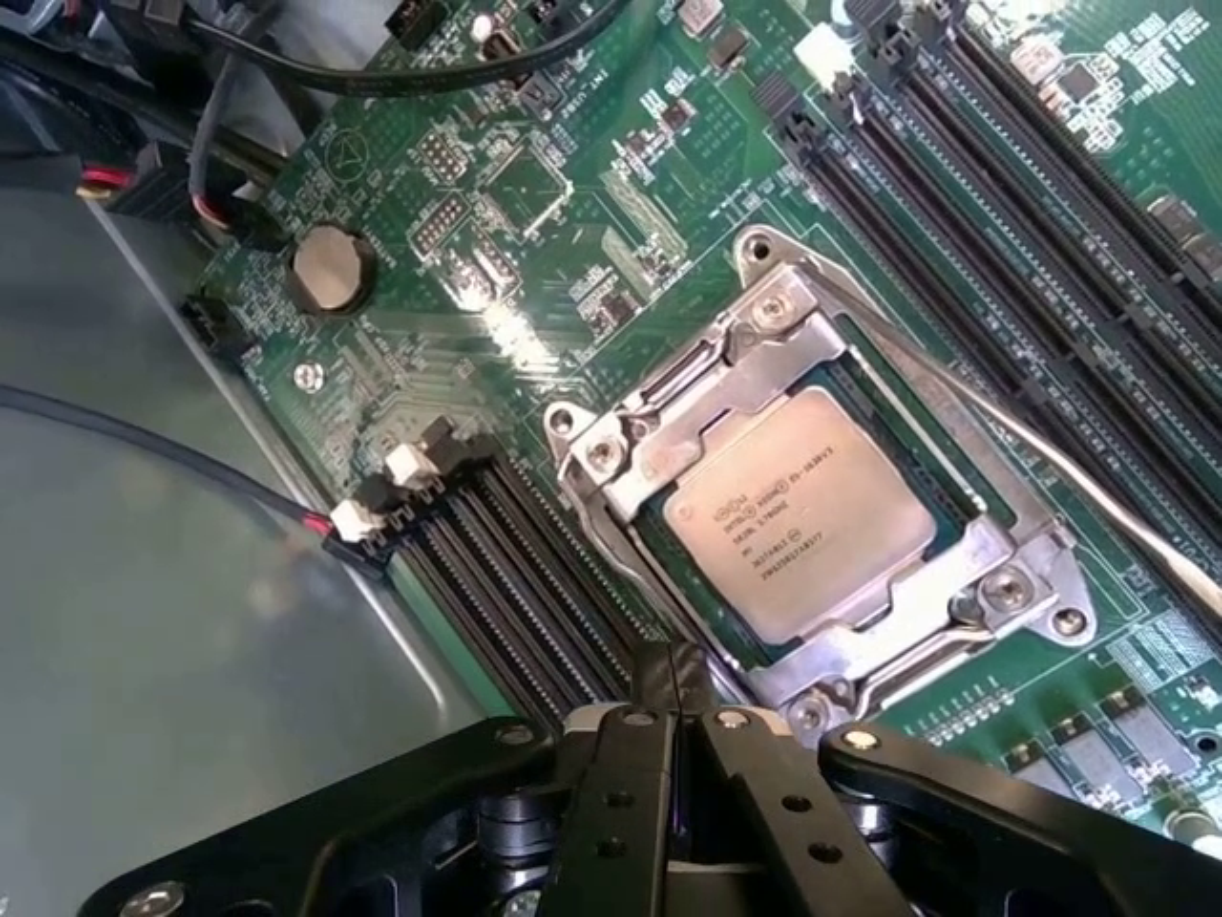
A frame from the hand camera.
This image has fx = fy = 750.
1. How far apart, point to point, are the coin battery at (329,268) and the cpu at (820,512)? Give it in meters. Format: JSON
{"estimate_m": 0.128}
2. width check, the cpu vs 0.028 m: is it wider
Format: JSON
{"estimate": true}
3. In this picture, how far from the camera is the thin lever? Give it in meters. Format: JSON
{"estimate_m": 0.129}
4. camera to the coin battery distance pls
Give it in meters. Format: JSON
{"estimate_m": 0.181}
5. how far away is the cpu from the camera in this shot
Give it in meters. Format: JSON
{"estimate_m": 0.148}
